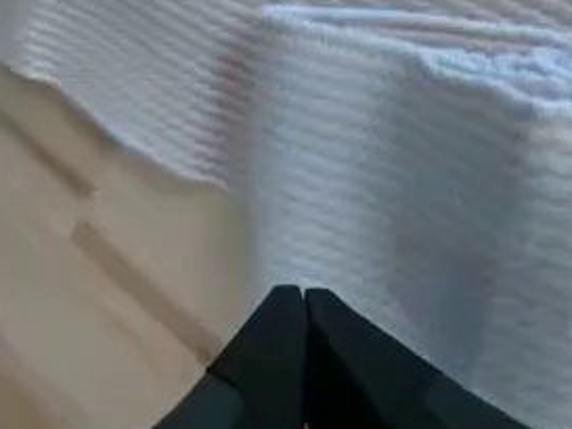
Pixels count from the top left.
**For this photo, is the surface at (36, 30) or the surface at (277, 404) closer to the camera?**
surface at (277, 404)

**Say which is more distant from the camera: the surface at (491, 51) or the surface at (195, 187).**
surface at (195, 187)

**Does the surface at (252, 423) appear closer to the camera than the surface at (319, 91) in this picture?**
yes

